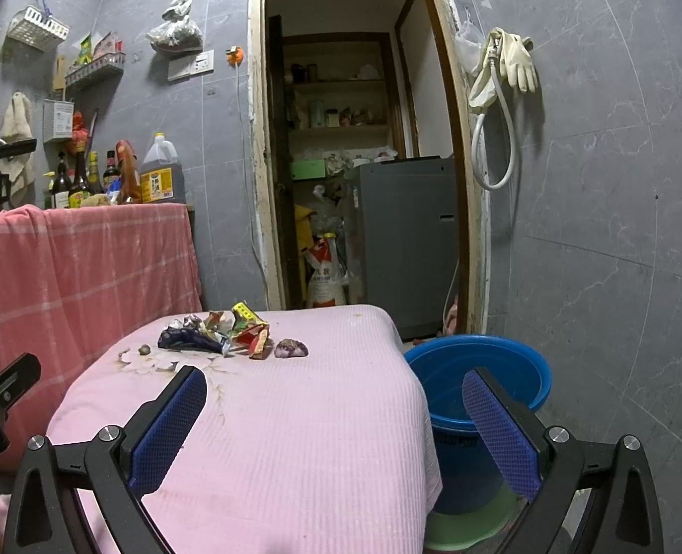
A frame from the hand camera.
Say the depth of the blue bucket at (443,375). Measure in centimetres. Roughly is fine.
Around 57 centimetres.

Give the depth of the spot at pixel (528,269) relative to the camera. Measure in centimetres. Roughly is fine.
Around 87 centimetres.

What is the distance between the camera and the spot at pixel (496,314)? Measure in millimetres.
Around 1025 millimetres.

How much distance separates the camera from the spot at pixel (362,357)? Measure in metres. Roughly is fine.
Around 0.35 metres.

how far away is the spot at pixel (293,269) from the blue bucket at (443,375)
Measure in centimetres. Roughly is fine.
Around 134 centimetres.

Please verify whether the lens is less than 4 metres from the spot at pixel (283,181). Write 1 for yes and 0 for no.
1

